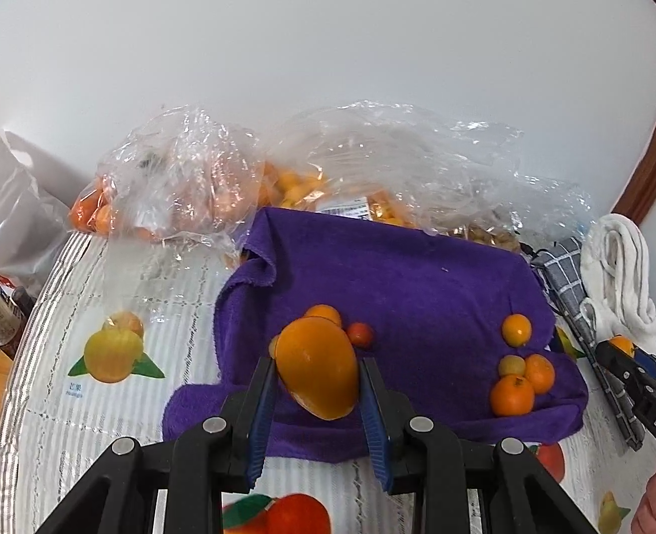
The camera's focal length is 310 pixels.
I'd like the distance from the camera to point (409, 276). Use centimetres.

approximately 31.7 cm

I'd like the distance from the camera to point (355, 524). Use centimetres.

approximately 15.3 cm

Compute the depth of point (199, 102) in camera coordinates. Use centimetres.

approximately 31.6 cm

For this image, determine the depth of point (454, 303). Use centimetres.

approximately 30.3 cm

